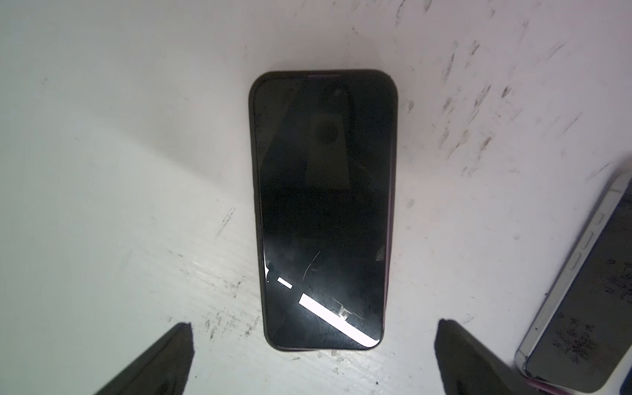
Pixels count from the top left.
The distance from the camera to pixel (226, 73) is 130mm.
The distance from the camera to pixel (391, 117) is 129mm.
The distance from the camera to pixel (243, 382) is 173mm.
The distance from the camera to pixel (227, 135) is 136mm.
